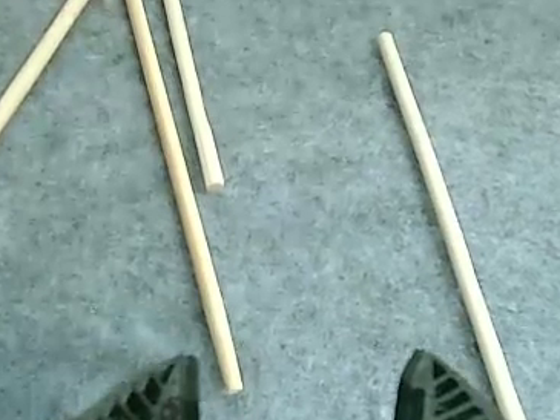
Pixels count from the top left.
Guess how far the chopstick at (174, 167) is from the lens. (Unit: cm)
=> approx. 21.3 cm
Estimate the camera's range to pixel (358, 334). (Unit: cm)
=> approx. 19.8 cm
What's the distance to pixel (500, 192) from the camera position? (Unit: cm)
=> approx. 23.5 cm
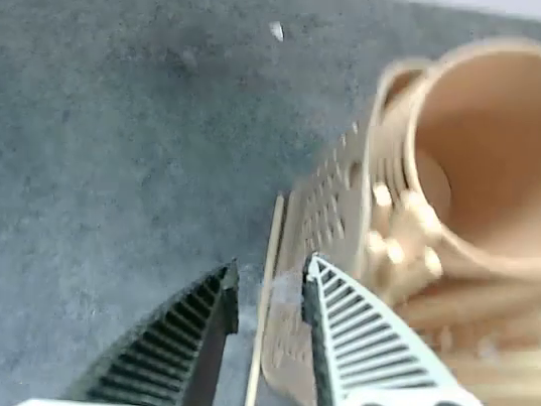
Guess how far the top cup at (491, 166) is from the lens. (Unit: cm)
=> approx. 19.3 cm
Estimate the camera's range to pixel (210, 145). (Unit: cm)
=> approx. 31.3 cm
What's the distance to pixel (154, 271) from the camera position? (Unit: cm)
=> approx. 28.8 cm
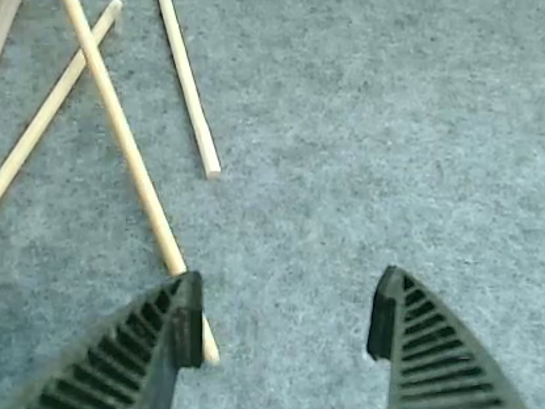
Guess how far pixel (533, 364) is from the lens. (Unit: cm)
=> approx. 20.2 cm
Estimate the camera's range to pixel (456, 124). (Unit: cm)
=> approx. 25.0 cm
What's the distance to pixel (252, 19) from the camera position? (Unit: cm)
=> approx. 26.7 cm
